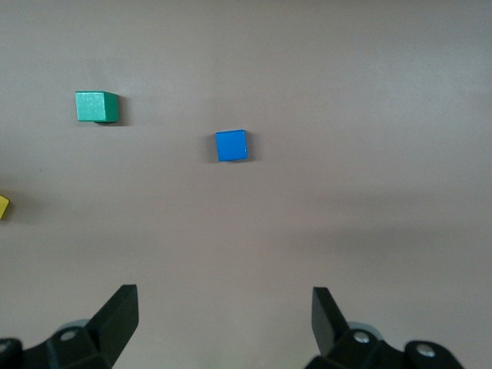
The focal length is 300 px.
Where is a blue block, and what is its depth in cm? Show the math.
Pixel: (231, 146)
Opposite edges: (229, 130), (233, 160)
Apparent size = √((233 - 229)² + (160 - 130)²) = 30 px
Physical size ≈ 5.0 cm
Depth = focal length × physical size / apparent size = 300 × 5.0 / 30 = 50.0 cm
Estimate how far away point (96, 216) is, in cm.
58.1
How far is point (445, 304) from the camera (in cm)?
60.7
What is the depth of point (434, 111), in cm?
54.1
